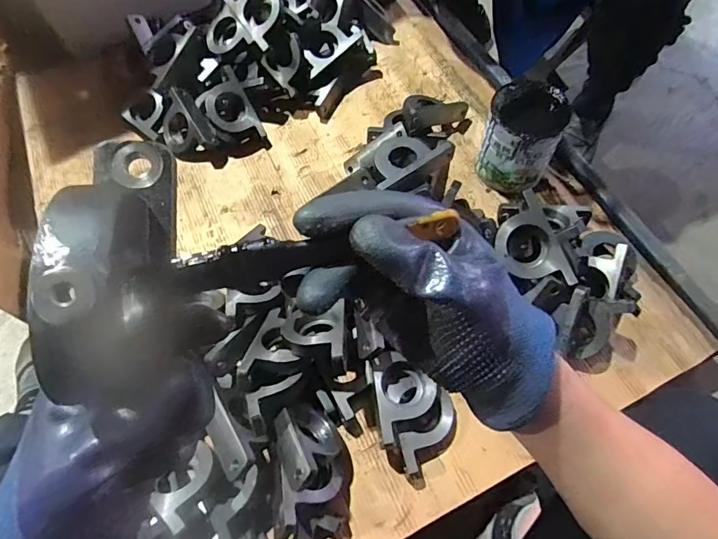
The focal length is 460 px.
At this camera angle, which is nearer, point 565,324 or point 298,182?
point 565,324

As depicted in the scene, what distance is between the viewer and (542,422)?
0.279 metres

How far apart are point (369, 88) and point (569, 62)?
515mm

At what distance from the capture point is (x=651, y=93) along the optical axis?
1.171m

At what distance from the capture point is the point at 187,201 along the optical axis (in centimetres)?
86.0

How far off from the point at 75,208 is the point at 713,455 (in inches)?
19.25

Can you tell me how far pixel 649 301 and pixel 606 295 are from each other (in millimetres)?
107

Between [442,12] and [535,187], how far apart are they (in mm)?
527

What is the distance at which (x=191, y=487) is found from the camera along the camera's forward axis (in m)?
0.584

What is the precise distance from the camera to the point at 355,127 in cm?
92.4

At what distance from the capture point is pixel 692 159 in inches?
44.42

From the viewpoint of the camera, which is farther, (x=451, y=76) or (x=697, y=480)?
(x=451, y=76)

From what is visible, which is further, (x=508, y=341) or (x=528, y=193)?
(x=528, y=193)

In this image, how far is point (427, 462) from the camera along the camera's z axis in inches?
26.17

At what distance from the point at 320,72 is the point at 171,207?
772mm

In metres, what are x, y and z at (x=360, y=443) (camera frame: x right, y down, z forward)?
(0.002, 0.250, 0.677)

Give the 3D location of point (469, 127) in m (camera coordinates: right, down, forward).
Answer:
(0.236, -0.305, 0.953)

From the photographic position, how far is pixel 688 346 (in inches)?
28.60

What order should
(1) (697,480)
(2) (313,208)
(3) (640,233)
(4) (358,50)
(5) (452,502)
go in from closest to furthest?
(2) (313,208)
(1) (697,480)
(5) (452,502)
(3) (640,233)
(4) (358,50)

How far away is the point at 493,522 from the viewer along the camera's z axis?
67.6 centimetres

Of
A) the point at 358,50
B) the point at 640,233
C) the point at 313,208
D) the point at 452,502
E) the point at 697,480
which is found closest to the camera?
the point at 313,208

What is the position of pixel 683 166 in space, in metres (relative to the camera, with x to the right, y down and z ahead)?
(0.831, -0.265, 1.146)

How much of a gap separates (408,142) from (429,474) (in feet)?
1.667
